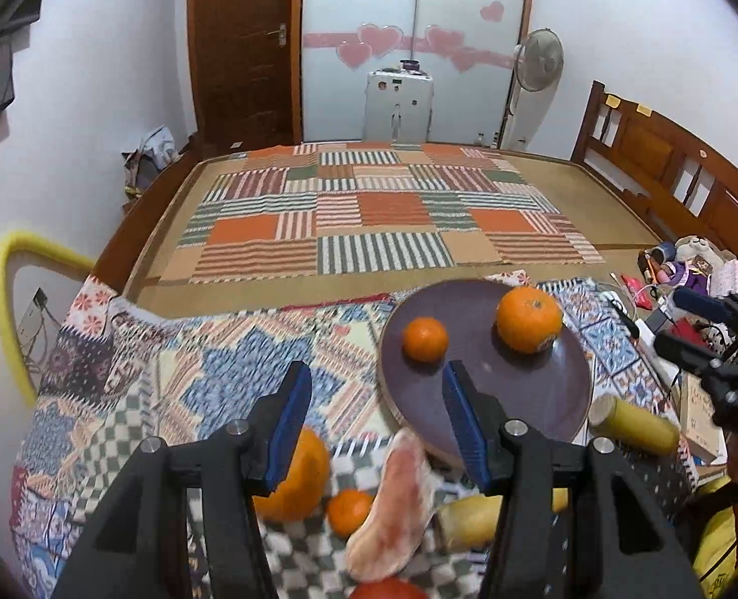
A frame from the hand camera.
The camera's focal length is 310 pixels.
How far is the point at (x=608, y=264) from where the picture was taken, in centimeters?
about 69.2 centimeters
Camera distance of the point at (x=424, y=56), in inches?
about 58.6 inches
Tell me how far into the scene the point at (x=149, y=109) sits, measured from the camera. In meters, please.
about 1.348 meters
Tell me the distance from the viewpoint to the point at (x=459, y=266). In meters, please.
about 0.644 meters
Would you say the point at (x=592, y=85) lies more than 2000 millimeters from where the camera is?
no
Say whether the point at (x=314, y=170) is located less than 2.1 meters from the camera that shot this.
yes
